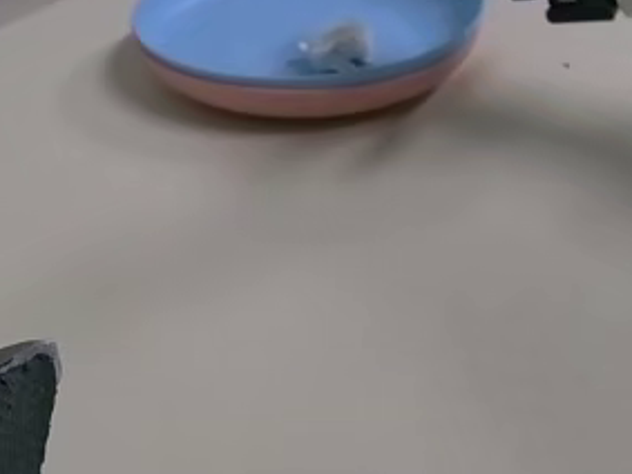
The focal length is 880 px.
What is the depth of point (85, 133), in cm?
43.8
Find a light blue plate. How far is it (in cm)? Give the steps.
Pixel: (226, 21)
Opposite edges: (135, 14), (481, 14)
Apparent span = 481 - 135 = 346 px
Real span ≈ 18.9 cm
Distance from the camera = focal length × real span / apparent span = 880 × 18.9 / 346 = 48.1 cm
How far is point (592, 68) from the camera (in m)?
0.472
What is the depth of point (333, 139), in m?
0.420
